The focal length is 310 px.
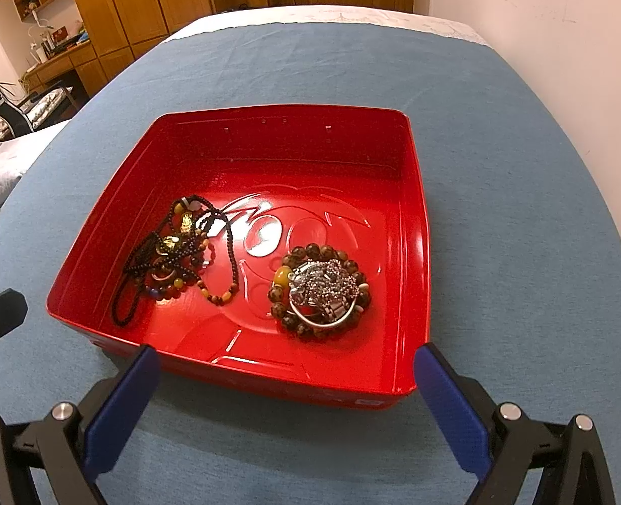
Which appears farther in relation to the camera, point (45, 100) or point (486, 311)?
point (45, 100)

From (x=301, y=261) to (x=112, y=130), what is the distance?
41.7 centimetres

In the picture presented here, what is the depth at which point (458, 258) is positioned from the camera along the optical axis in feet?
0.80

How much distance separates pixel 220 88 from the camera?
0.43 meters

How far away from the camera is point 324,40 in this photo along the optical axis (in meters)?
0.55

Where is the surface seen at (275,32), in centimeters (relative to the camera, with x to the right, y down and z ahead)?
(-7.2, -52.9, 60.2)

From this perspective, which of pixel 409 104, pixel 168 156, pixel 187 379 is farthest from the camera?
pixel 409 104

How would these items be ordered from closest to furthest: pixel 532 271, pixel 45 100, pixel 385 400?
pixel 385 400
pixel 532 271
pixel 45 100

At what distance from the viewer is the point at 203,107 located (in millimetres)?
402

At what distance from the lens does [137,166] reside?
0.25 metres

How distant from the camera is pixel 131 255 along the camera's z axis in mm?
246

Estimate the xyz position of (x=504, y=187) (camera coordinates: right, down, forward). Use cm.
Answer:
(21.7, -7.3, 29.1)

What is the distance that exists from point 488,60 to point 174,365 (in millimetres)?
816

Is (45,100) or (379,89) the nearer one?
(379,89)

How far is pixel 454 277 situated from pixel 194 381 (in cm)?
21.6

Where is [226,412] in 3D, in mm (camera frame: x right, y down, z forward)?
(-56, 108, 184)

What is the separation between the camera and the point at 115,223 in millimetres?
229

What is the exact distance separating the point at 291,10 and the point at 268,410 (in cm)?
106.2

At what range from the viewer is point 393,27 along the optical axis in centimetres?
63.5

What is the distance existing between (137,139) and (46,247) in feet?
0.66

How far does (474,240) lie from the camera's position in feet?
0.83

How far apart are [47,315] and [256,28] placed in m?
0.79

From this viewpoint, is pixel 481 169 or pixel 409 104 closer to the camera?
pixel 481 169
